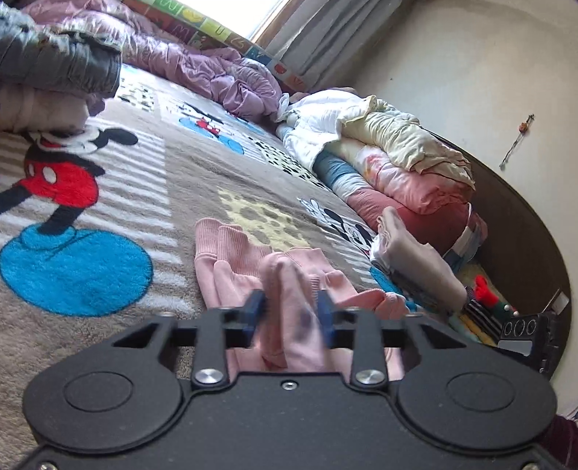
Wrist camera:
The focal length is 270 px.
farther from camera (the Mickey Mouse blanket located at (x=150, y=174) vs the pink knit garment located at (x=249, y=261)):
The Mickey Mouse blanket
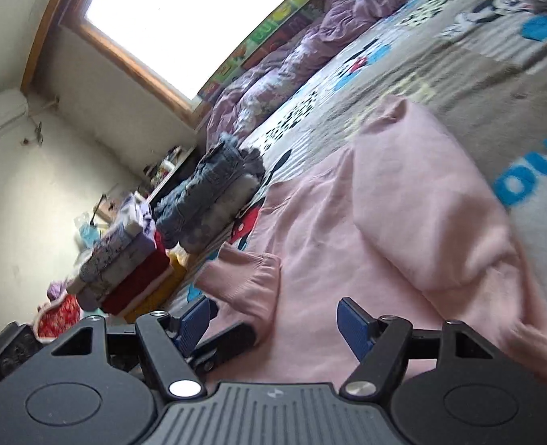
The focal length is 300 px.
farther from camera (the surface at (x=249, y=69) vs the surface at (x=176, y=177)):
The surface at (x=176, y=177)
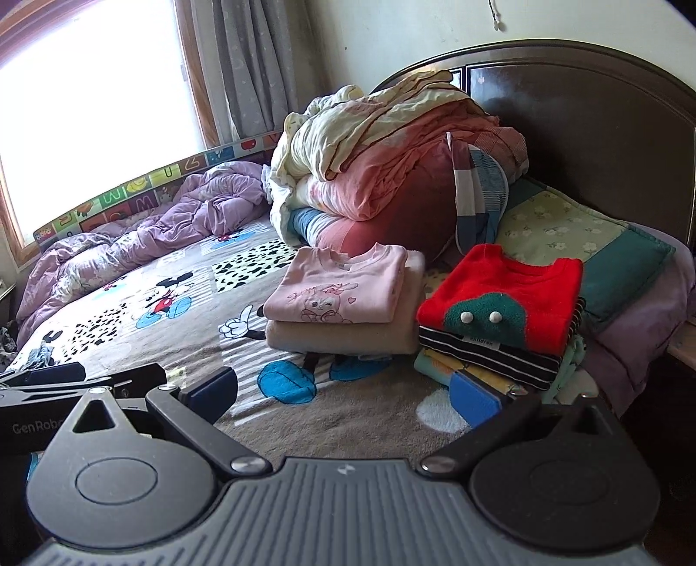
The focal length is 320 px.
farther from camera (the dark headboard located at (x=587, y=109) vs the surface at (x=454, y=65)):
The surface at (x=454, y=65)
